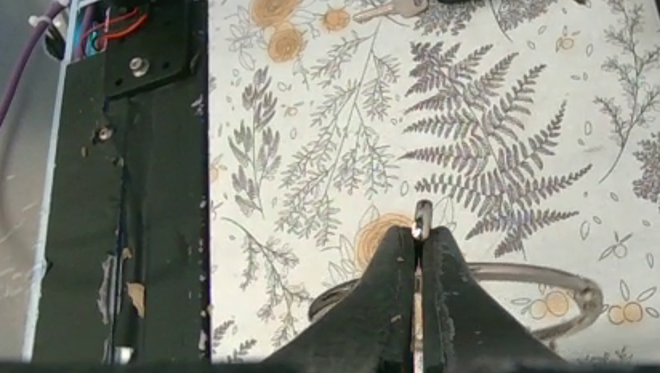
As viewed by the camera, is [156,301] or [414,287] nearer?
[414,287]

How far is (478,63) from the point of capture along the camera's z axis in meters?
0.414

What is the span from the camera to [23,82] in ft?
1.911

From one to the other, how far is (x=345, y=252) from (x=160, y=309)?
0.397 feet

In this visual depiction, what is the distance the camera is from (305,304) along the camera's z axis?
1.307ft

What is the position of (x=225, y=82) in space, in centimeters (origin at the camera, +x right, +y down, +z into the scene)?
(-7.1, -7.3, 49.5)

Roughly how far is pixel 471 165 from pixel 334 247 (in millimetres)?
92

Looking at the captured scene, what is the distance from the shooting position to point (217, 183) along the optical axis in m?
0.460

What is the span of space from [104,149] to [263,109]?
0.122 metres

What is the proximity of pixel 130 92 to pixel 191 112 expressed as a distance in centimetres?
5.8

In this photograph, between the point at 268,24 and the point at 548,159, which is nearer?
the point at 548,159

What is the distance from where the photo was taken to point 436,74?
42.4 cm

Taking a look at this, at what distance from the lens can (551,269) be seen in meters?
0.346

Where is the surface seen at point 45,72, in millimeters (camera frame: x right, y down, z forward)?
(-222, -91, 576)

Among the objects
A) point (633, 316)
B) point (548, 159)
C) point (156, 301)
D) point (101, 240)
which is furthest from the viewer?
point (101, 240)

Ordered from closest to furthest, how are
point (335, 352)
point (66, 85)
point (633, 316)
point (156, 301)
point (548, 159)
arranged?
point (335, 352) → point (633, 316) → point (548, 159) → point (156, 301) → point (66, 85)

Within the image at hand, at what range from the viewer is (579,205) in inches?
13.89

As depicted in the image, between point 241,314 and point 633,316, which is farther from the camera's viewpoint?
point 241,314

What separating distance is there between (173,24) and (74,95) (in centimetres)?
9.3

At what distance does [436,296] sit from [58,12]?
577 mm

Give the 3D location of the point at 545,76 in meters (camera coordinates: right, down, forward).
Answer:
(0.126, -0.065, 0.391)

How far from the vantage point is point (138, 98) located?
52.1 centimetres

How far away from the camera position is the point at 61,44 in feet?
1.912
